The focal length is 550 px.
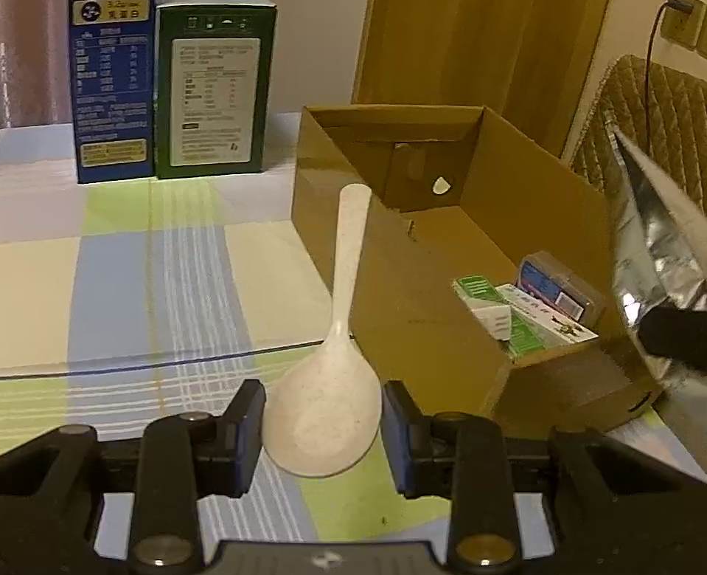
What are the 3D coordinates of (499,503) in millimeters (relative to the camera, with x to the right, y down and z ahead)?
(21, 31, 73)

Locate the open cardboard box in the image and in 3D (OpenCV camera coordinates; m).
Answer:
(404, 268), at (0.033, -0.012, 0.351)

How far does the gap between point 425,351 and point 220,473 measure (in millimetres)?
253

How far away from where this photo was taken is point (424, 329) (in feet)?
1.115

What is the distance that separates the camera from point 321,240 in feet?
1.609

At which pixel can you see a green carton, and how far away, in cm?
(212,82), 54.7 cm

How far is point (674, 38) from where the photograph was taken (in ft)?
2.553

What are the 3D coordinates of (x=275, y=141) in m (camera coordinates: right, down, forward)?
(-0.105, -0.197, 0.719)

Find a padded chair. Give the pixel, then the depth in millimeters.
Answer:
[699,142], 736 millimeters

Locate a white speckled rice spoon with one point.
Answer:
(346,268)

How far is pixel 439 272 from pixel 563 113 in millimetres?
882

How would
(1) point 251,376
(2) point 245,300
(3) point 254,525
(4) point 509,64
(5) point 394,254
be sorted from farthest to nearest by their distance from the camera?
(4) point 509,64 > (2) point 245,300 > (1) point 251,376 > (5) point 394,254 > (3) point 254,525

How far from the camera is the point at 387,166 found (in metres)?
0.568

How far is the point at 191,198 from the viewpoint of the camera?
22.75 inches

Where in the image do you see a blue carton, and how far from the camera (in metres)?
(112,54), 0.489 metres

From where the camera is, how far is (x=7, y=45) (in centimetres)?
116.3

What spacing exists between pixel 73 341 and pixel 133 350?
51mm

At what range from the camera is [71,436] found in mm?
89

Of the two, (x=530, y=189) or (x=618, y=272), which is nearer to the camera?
(x=618, y=272)

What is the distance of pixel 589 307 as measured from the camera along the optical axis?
44.5 cm

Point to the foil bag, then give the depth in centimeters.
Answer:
(661, 246), 18.8 centimeters

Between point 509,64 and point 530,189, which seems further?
point 509,64

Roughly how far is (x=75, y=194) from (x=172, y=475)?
56.3 centimetres
